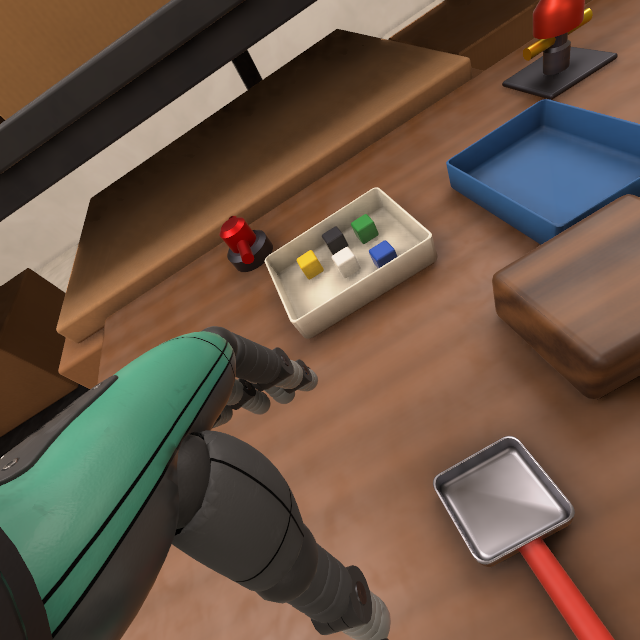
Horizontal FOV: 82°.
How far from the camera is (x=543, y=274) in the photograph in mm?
284

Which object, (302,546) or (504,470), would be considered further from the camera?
(504,470)

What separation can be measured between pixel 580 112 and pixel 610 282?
266 millimetres

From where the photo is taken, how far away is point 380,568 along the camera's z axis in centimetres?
27.0

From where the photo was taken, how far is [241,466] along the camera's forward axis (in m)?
0.09

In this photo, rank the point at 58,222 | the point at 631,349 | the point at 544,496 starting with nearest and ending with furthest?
the point at 631,349 → the point at 544,496 → the point at 58,222

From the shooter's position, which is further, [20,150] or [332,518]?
[20,150]

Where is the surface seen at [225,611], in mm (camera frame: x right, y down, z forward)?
(-77, 236, 298)

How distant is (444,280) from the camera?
0.40m

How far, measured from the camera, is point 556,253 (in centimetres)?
29.0

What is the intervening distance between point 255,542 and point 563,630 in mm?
235

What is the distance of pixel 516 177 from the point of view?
0.44 meters

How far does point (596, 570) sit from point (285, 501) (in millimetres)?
237

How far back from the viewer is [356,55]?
32.46 inches

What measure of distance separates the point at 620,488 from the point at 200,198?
744 millimetres

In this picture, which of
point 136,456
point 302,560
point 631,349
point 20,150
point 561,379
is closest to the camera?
point 136,456

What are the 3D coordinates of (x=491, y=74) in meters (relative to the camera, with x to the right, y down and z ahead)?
(0.279, -0.399, 0.597)

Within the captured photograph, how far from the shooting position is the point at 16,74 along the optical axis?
0.57m

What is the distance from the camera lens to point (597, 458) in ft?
0.83

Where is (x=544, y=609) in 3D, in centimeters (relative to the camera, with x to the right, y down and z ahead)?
(13.6, 17.5, 22.2)

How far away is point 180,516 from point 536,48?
651 millimetres

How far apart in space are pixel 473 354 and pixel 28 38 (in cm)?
76.1

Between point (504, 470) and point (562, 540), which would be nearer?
point (562, 540)
